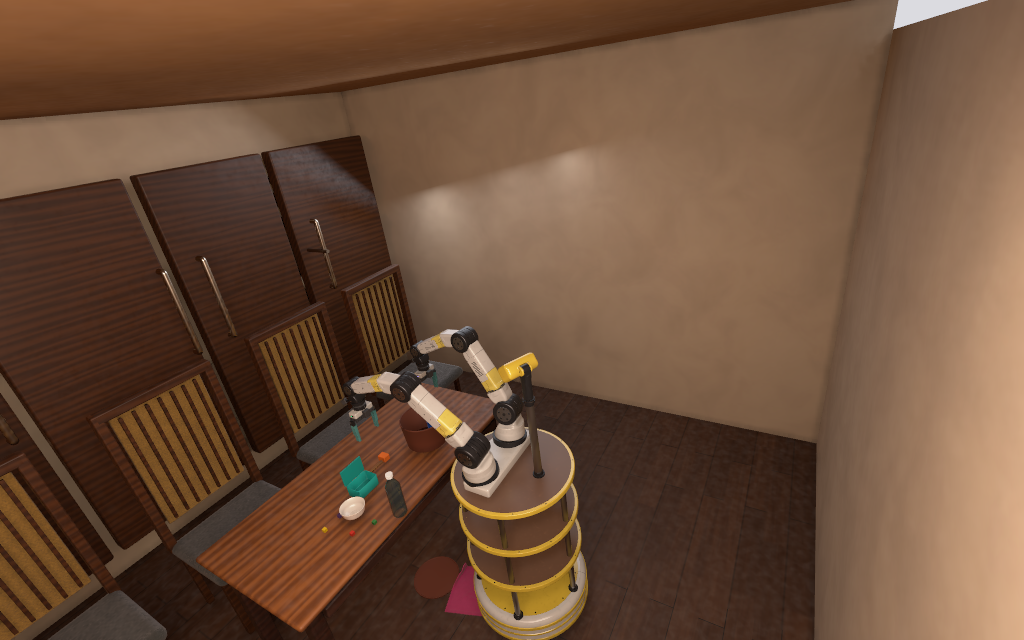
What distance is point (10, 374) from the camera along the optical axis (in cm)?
237.8

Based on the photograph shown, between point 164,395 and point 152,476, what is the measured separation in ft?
1.365

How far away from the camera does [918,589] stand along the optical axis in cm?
93.4

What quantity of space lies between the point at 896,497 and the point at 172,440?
306.5cm

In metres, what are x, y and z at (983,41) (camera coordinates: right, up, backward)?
(0.964, 0.569, -0.976)

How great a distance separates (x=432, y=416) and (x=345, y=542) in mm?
738

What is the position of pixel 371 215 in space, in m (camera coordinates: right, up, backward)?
(-1.255, 0.934, -4.267)

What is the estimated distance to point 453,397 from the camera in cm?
308.2

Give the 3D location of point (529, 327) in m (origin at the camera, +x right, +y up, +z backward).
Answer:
(0.153, -0.065, -4.162)

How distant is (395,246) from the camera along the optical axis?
454.9 cm

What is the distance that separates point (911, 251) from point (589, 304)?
246.9cm

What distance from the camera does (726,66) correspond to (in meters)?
2.658

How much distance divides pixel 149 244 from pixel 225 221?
478mm

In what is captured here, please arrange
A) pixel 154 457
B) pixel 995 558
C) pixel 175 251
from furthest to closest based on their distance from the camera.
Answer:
pixel 175 251 → pixel 154 457 → pixel 995 558

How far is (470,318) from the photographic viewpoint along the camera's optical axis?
4467mm

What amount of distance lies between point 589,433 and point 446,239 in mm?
2039

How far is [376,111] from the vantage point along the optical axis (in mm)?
3979

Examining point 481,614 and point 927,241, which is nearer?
point 927,241

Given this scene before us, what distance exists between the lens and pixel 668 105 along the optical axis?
9.463ft

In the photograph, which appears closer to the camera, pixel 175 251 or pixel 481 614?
pixel 481 614

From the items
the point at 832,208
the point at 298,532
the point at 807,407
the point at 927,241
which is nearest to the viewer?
the point at 927,241

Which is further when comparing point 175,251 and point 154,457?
point 175,251

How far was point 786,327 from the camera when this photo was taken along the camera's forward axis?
3098mm
